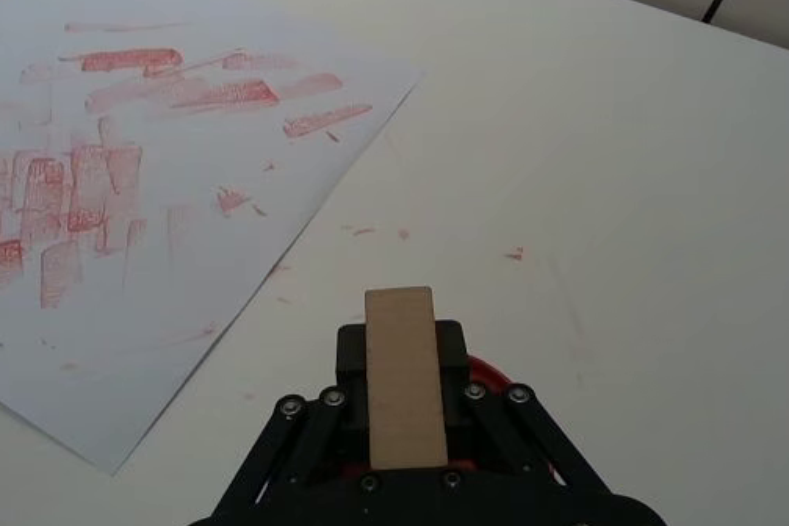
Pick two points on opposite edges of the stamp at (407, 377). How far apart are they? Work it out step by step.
Physical size ≈ 1.8 cm
Opposite edges: (366, 379), (441, 376)
Size in pixels = sqrt((441 - 366)^2 + (379 - 376)^2) = 75 px
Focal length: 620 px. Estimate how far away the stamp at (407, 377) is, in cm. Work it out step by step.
Depth = focal length * physical size / size in pixels = 620 * 1.8 / 75 = 14.9 cm
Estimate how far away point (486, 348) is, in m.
0.212
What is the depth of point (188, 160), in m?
0.248
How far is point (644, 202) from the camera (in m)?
0.268
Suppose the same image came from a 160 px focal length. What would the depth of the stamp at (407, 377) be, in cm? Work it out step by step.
Depth = focal length * physical size / size in pixels = 160 * 1.8 / 75 = 3.8 cm
